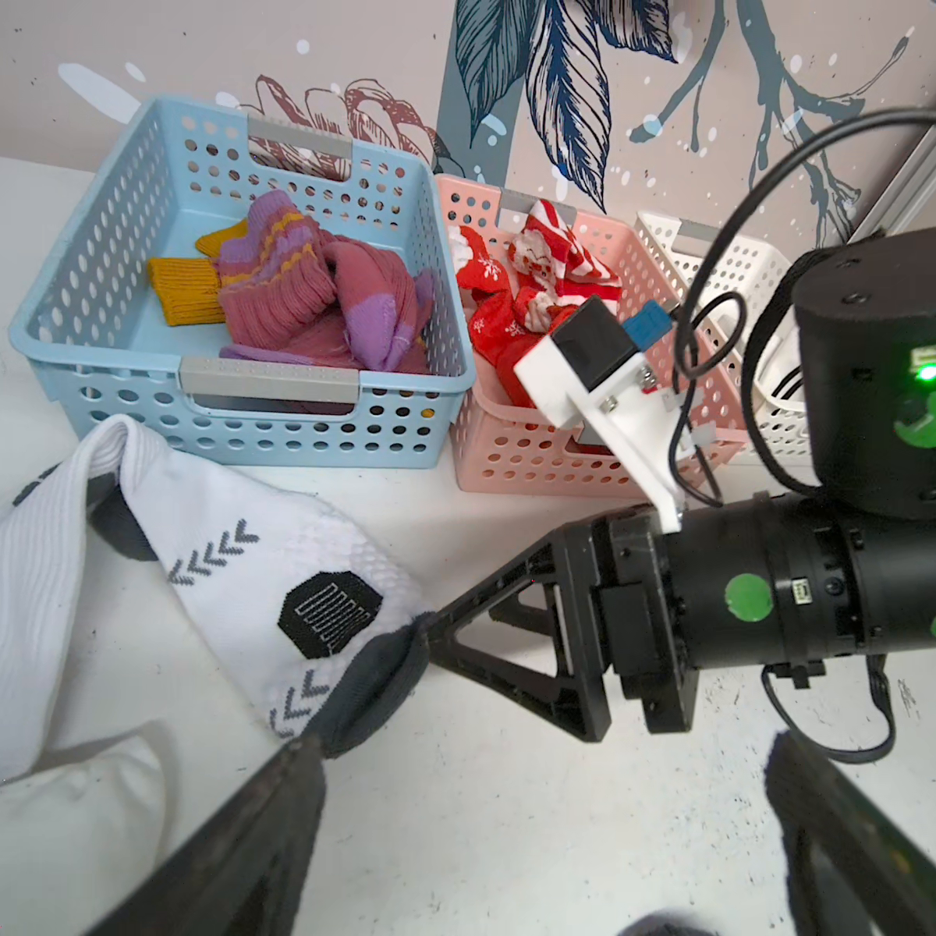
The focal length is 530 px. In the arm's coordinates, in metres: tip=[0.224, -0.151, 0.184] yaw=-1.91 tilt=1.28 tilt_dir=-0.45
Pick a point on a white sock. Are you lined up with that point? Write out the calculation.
White sock: at (288, 586)
Spot straight below the gripper: (396, 903)
Offset right in the picture ~ -0.077 m
Offset up in the picture ~ 0.116 m
Picture right, in the arm's axes = (cos(yaw), sin(yaw)) = (cos(-1.91), sin(-1.91)) = (-0.333, -0.943)
Picture up, in the arm's axes = (-sin(yaw), cos(yaw)) = (0.943, -0.333)
Move = offset right * picture right + offset up * picture up = -0.077 * (-0.333, -0.943) + 0.116 * (0.943, -0.333) = (0.135, 0.034) m
New position = tip + move = (0.224, -0.151) + (0.135, 0.034) = (0.359, -0.117) m
Distance to move = sqrt(0.135**2 + 0.034**2) = 0.139 m
Lined up (within 0.02 m)? 0.139 >= 0.02, so no
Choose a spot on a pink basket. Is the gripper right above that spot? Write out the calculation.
Pink basket: at (512, 453)
Spot straight below the gripper: (396, 903)
Offset right in the picture ~ 0.028 m
Offset up in the picture ~ 0.205 m
Picture right, in the arm's axes = (cos(yaw), sin(yaw)) = (cos(-1.91), sin(-1.91)) = (-0.333, -0.943)
Picture up, in the arm's axes = (-sin(yaw), cos(yaw)) = (0.943, -0.333)
Move = offset right * picture right + offset up * picture up = 0.028 * (-0.333, -0.943) + 0.205 * (0.943, -0.333) = (0.184, -0.095) m
New position = tip + move = (0.224, -0.151) + (0.184, -0.095) = (0.408, -0.246) m
Distance to move = sqrt(0.184**2 + (-0.095)**2) = 0.207 m
Lined up (within 0.02 m)? 0.207 >= 0.02, so no
